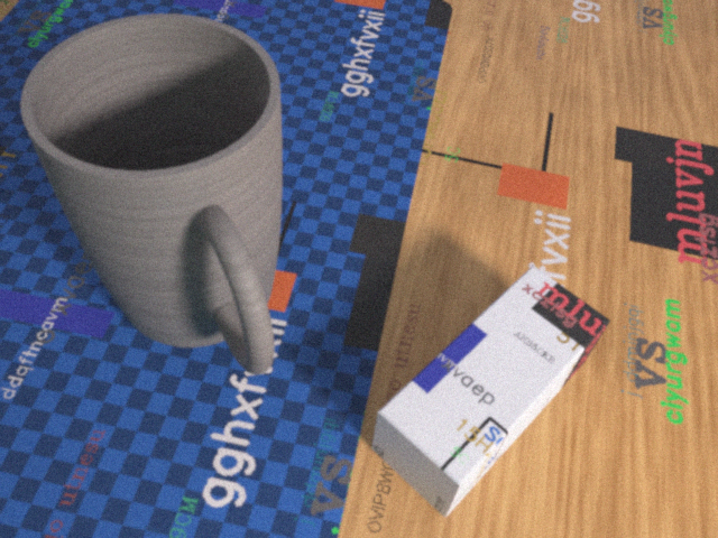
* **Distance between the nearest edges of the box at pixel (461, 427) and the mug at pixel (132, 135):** 43 millimetres
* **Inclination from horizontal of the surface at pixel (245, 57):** 90 deg
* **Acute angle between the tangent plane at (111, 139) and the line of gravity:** 3 deg
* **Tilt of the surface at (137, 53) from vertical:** 0 deg
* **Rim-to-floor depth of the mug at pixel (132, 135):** 113 millimetres
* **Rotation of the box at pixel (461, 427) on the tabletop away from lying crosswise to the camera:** 46 deg
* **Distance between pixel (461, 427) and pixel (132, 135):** 182 millimetres
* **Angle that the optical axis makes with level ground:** 53 deg
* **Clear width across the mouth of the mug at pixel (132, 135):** 80 millimetres
